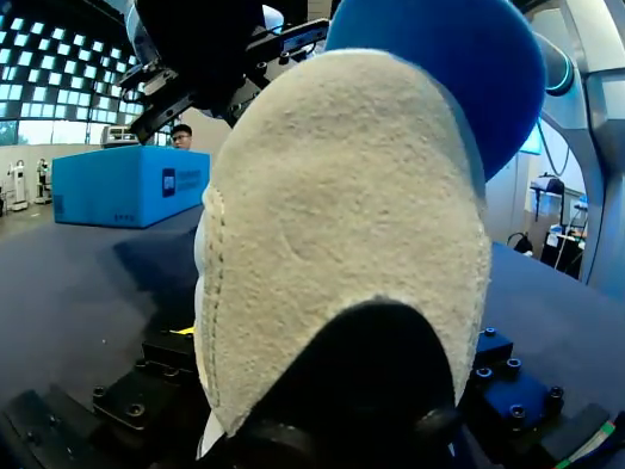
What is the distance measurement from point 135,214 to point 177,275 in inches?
8.83

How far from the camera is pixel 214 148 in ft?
7.74

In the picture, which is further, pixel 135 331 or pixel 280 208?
pixel 135 331

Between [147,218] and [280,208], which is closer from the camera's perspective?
[280,208]

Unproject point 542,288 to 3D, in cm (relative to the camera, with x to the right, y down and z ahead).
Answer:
(26.1, 6.7, 19.5)

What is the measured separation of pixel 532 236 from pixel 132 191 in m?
3.15

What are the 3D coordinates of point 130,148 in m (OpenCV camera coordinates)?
(-0.303, -0.135, 0.319)

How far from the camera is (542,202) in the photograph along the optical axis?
1.89 metres

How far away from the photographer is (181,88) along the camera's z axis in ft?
0.37

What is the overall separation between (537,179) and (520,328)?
9.973 feet

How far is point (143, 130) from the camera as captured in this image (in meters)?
0.11

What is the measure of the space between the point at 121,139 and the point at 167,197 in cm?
344.9

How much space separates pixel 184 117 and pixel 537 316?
2918 millimetres

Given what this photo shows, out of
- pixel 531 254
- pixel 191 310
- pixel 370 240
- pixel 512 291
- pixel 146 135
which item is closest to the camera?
pixel 370 240

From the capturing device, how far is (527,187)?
2.09m

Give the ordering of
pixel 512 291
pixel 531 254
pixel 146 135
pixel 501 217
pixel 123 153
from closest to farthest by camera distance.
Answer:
1. pixel 146 135
2. pixel 512 291
3. pixel 123 153
4. pixel 531 254
5. pixel 501 217

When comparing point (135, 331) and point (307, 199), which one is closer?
point (307, 199)

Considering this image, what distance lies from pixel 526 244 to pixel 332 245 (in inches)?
111.22

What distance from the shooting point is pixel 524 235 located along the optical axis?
195.2cm

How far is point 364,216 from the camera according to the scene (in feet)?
0.17

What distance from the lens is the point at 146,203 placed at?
0.36 meters

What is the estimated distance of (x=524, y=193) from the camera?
210.6 centimetres

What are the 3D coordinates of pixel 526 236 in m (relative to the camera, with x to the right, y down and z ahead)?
(2.227, 0.056, 1.937)
